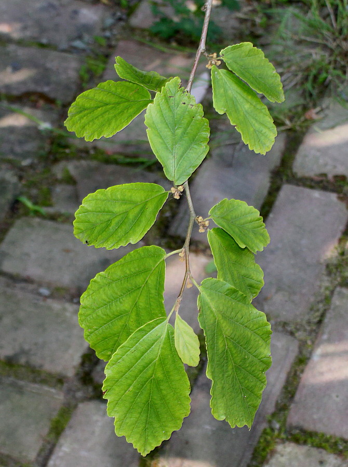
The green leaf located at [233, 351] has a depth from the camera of 21.0 inches.
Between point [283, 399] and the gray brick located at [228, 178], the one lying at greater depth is the gray brick located at [228, 178].
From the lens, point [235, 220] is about 22.2 inches away.
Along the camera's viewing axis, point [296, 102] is 38.2 inches out.
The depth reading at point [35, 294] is 32.7 inches.
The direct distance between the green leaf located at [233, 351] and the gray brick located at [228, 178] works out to 15.5 inches.
